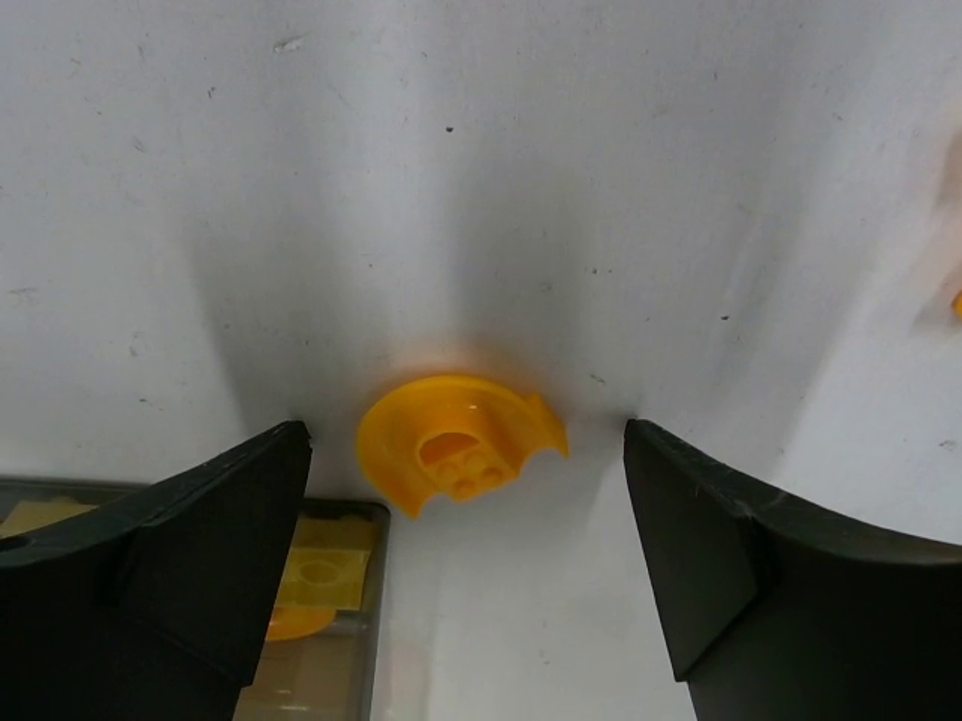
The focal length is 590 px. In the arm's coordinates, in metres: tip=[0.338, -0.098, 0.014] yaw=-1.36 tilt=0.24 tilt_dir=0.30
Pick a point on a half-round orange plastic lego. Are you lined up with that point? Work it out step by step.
Half-round orange plastic lego: pixel (456, 436)
Where the gripper would land: (462, 432)
Error right in the image ≈ -0.001 m
Error up in the image ≈ 0.003 m
Image right, in the arm's axes = (cos(yaw), sin(yaw)) = (cos(-1.36), sin(-1.36)) = (0.209, -0.978)
Image up, in the arm's axes = (-sin(yaw), cos(yaw)) = (0.978, 0.209)
Move = error right × image right + error up × image up = -0.001 × (0.209, -0.978) + 0.003 × (0.978, 0.209) = (0.003, 0.002) m
Goal = tip + move = (0.338, -0.098) + (0.003, 0.002) = (0.341, -0.096) m
Distance to move = √(0.003² + 0.002²) = 0.004 m
Lined up (within 0.02 m)? 0.004 < 0.02, so yes
